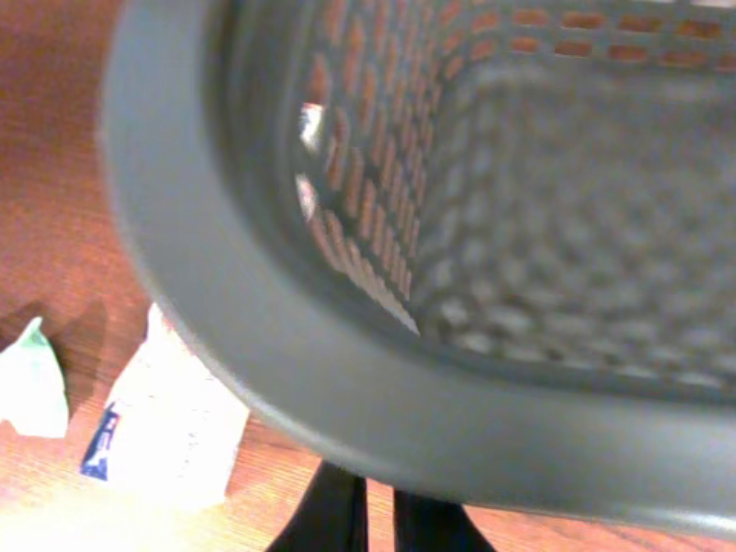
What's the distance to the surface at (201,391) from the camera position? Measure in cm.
Estimated at 29.6 centimeters.

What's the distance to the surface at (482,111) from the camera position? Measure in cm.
Estimated at 33.4 centimeters.

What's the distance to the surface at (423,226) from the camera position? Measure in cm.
Estimated at 31.4 centimeters.

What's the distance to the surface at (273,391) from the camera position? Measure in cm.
Estimated at 6.9 centimeters.

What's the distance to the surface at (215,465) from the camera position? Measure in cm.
Estimated at 30.6 centimeters.

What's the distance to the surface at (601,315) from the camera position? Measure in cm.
Estimated at 30.7 centimeters.

